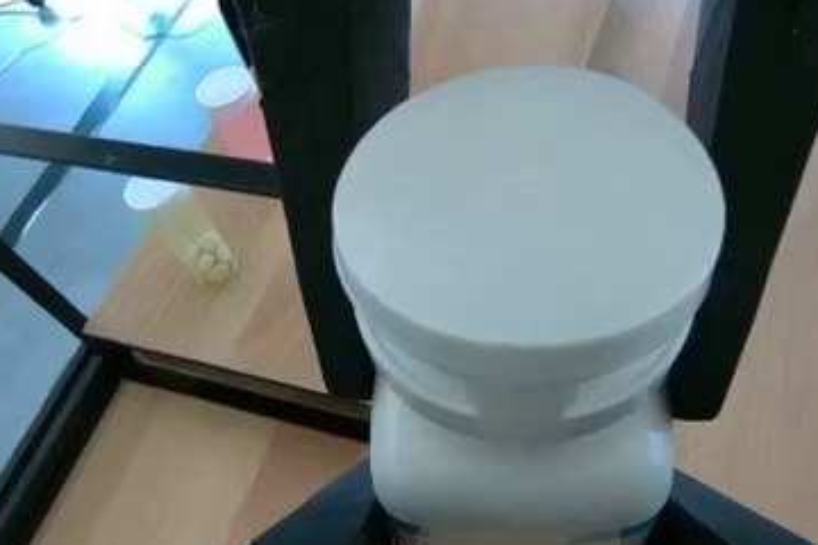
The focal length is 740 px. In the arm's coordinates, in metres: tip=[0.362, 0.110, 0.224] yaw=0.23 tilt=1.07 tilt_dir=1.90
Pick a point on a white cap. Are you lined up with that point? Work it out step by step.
White cap: at (528, 207)
Going straight down, the gripper lands at: (520, 499)
Offset right in the picture ≈ 0.008 m
Offset up in the picture ≈ -0.002 m
Picture right, in the arm's axes = (cos(yaw), sin(yaw)) = (cos(0.23), sin(0.23)) = (0.974, 0.228)
Picture up, in the arm's axes = (-sin(yaw), cos(yaw)) = (-0.228, 0.974)
Move = offset right * picture right + offset up * picture up = 0.008 * (0.974, 0.228) + (-0.002) * (-0.228, 0.974) = (0.008, 0.000) m
New position = tip + move = (0.362, 0.110) + (0.008, 0.000) = (0.370, 0.110) m
Distance to move = sqrt(0.008^2 + 0.000^2) = 0.008 m
Lined up (within 0.02 m)? 0.008 < 0.02, so yes
